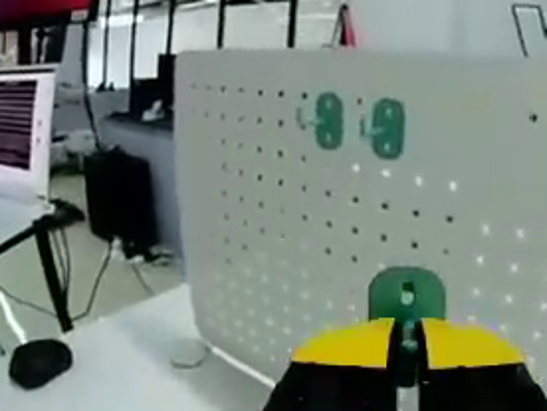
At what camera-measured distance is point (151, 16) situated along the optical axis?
521.7 cm

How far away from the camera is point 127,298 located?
2152 mm

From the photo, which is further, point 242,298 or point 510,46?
point 510,46

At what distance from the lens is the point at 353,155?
1.028 ft

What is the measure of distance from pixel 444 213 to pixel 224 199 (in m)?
0.231

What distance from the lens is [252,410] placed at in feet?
1.437

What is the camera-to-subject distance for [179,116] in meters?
0.458

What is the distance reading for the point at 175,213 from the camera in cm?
247.8

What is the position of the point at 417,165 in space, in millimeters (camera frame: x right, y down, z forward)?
(100, -27, 280)

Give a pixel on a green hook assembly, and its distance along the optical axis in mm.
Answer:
(407, 294), 124 mm

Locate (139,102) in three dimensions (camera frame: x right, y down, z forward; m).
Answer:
(-0.959, -0.652, 2.764)

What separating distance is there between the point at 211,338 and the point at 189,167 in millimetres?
223

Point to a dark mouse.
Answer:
[36,364]

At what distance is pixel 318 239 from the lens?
359 mm

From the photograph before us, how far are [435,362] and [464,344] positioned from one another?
1.1cm

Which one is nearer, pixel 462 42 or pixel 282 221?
pixel 282 221

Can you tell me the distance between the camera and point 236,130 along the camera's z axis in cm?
39.6

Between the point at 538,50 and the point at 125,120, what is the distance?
8.939 ft
